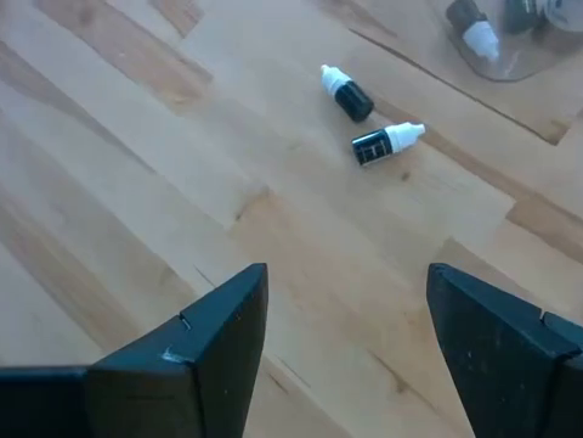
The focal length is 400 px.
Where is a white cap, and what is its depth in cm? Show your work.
Pixel: (402, 133)
Edges: (389, 140), (424, 128)
Span in the image = sqrt((424 - 389)^2 + (140 - 128)^2) = 37 px
Real span: about 2.5 cm
Distance from the camera = focal length * real span / span in the image = 400 * 2.5 / 37 = 27.0 cm
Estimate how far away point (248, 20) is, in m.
0.319
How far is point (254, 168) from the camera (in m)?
0.288
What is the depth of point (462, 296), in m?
0.084
